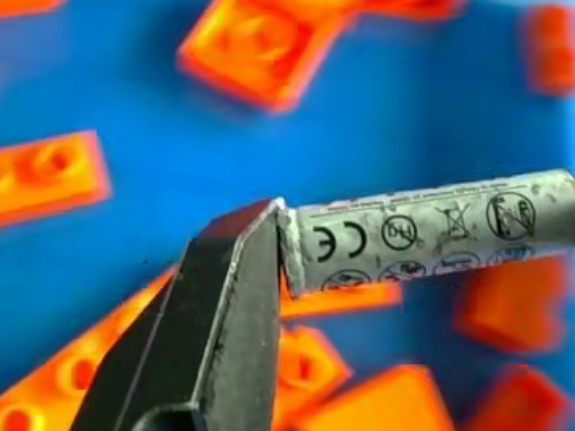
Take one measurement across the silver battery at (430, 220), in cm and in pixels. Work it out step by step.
Actual size ≈ 1.4 cm
Opposite edges: (426, 191), (438, 272)
Size in the image = √((438 - 426)² + (272 - 191)²) = 82 px
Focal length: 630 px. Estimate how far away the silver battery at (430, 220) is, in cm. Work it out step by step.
Depth = focal length × actual size / size in the image = 630 × 1.4 / 82 = 10.8 cm
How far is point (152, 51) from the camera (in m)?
0.175
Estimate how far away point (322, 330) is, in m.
0.157
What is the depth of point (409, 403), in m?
0.149
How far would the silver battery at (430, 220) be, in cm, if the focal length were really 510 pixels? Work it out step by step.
Depth = focal length × actual size / size in the image = 510 × 1.4 / 82 = 8.7 cm
